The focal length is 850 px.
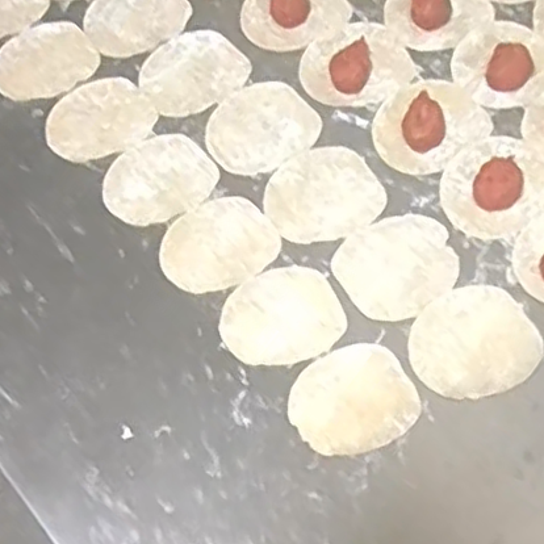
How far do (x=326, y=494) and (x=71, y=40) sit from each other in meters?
0.411

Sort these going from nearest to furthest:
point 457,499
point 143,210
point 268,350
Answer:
point 457,499
point 268,350
point 143,210

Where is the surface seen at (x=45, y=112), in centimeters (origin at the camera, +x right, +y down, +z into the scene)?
(-17.2, -12.1, 65.4)

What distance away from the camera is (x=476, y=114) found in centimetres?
63.7

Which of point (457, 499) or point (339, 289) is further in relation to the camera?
point (339, 289)

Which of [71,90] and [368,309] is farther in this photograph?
[71,90]

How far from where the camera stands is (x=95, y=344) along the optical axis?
0.559 m

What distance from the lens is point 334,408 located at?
1.743 ft

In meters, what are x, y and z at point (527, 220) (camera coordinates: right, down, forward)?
(0.178, -0.036, 0.589)

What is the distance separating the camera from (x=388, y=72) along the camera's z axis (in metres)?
0.660

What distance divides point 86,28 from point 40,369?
293mm

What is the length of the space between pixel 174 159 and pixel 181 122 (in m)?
0.034

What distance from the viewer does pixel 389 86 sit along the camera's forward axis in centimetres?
65.4

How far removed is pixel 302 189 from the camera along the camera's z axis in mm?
611

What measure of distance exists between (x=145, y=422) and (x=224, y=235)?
0.476 feet

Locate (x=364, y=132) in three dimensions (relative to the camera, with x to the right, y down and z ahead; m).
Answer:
(0.069, -0.104, 0.637)

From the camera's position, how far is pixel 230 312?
569 mm

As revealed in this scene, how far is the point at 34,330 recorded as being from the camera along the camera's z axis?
56.8 centimetres

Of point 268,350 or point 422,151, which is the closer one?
point 268,350

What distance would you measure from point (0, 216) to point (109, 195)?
3.02 inches

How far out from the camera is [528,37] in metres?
0.669

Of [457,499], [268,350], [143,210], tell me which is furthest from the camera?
[143,210]

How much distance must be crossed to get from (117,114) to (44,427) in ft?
0.823
